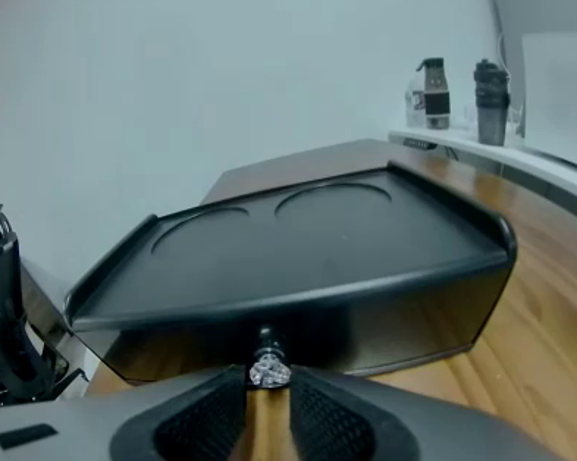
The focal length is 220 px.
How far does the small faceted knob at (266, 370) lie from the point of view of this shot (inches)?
About 4 inches

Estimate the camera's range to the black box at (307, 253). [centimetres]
About 12 centimetres

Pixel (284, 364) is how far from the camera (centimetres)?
About 10 centimetres

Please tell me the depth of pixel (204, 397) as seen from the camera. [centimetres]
About 7 centimetres

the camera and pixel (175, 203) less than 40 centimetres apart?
No

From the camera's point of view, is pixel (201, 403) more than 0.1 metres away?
No

